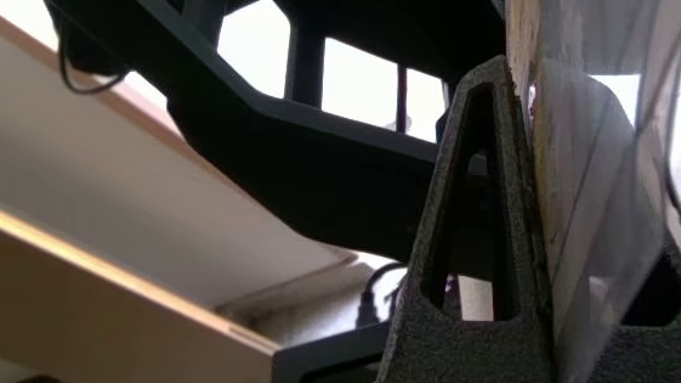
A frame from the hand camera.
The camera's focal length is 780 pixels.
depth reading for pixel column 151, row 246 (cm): 153
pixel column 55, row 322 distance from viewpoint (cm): 147
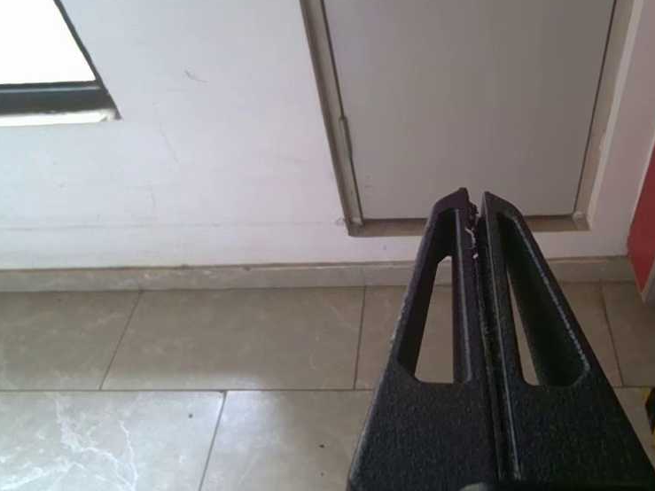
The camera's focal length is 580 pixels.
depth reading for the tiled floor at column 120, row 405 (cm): 140
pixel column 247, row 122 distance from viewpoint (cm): 117
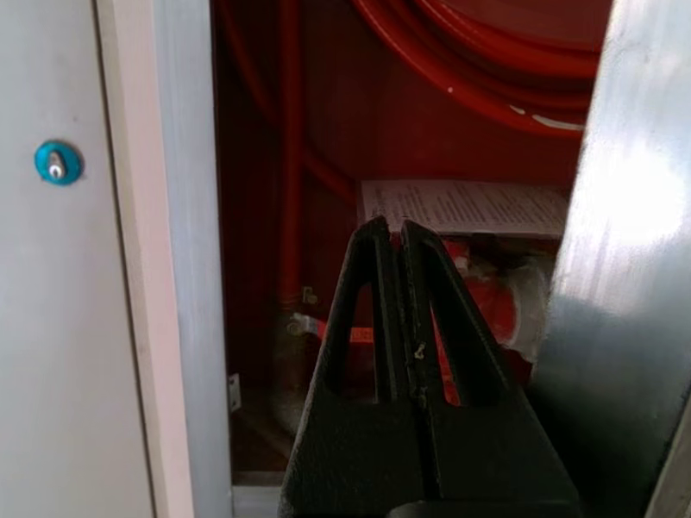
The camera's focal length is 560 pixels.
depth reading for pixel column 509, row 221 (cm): 45
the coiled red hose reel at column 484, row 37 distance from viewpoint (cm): 44
